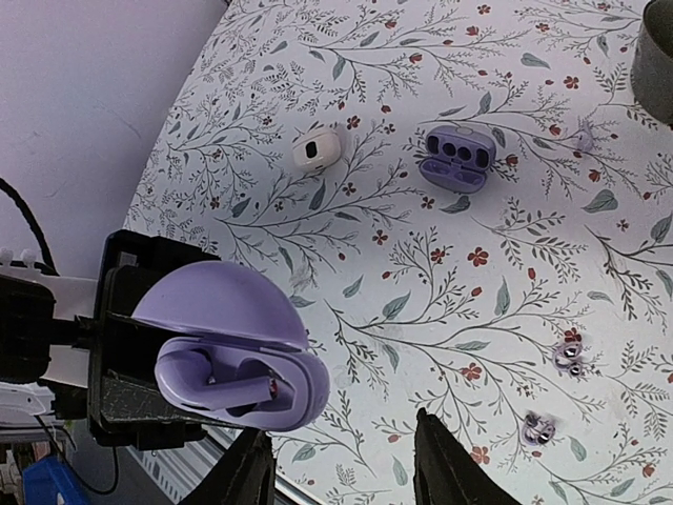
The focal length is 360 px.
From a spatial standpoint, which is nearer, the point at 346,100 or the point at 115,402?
the point at 115,402

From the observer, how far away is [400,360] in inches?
11.78

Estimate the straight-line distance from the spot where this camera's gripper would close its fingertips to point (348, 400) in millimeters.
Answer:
235

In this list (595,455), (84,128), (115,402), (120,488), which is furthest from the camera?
(84,128)

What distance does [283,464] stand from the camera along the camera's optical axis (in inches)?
12.86

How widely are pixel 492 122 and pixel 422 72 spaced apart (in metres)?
0.10

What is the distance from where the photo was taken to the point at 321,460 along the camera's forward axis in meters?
0.31

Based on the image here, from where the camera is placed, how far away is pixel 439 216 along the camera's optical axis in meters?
0.31

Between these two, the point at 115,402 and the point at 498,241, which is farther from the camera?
the point at 498,241

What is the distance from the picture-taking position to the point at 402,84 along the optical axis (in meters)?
0.36

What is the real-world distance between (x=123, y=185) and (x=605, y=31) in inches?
31.08

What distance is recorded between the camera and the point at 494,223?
0.939 feet

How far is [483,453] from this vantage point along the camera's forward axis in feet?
0.81

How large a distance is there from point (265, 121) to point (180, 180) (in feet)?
0.55

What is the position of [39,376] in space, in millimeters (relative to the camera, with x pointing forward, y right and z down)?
(95, -111, 47)

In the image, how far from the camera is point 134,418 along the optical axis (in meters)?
0.11

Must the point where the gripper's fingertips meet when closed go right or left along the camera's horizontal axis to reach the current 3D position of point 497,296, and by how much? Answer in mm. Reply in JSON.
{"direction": "right", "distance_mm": 130}

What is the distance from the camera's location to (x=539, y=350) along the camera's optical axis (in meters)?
0.25

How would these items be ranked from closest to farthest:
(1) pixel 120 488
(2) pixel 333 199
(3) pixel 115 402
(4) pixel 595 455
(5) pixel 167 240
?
(3) pixel 115 402
(5) pixel 167 240
(4) pixel 595 455
(2) pixel 333 199
(1) pixel 120 488

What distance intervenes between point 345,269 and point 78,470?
0.74 meters

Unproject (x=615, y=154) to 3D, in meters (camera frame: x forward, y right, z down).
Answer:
(0.242, 0.245, -0.085)

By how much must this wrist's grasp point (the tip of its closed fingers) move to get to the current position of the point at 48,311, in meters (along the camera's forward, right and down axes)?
(0.008, -0.108, -0.030)

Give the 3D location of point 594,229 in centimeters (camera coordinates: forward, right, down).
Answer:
(24.4, 21.2, -1.7)

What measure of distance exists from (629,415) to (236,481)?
29.8cm

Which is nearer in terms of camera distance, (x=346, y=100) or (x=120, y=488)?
(x=346, y=100)

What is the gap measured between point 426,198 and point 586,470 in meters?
0.28

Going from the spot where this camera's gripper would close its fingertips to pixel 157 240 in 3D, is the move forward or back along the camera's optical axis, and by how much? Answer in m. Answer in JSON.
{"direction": "forward", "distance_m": 0.060}
